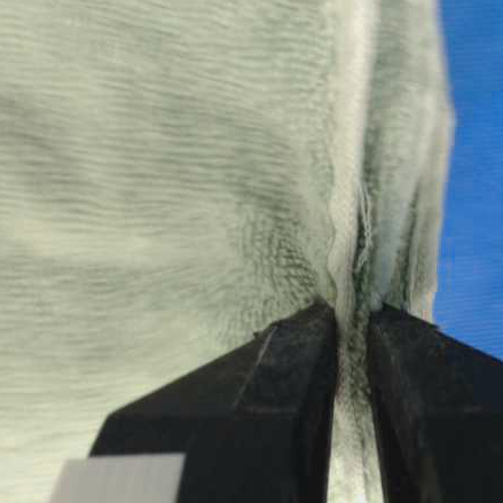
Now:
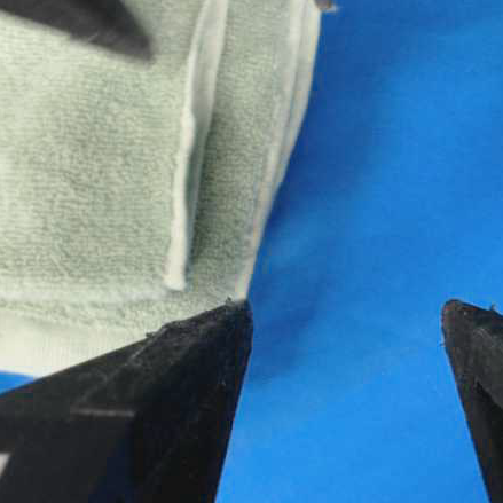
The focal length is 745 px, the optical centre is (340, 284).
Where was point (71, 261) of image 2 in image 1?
out of view
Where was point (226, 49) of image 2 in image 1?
out of view
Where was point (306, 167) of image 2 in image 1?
out of view
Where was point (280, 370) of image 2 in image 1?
out of view
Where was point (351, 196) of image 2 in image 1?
out of view
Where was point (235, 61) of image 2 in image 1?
out of view
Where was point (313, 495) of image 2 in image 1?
out of view
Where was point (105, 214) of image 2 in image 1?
out of view
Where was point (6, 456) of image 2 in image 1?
on the gripper
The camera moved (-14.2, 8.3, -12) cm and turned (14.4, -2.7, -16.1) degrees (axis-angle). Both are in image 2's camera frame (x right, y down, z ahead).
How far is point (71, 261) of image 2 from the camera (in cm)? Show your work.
In image 1: out of view, so can't triangulate
Depth ~ 27.7 cm
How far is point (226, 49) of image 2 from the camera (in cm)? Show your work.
In image 1: out of view, so can't triangulate
Depth ~ 28.2 cm
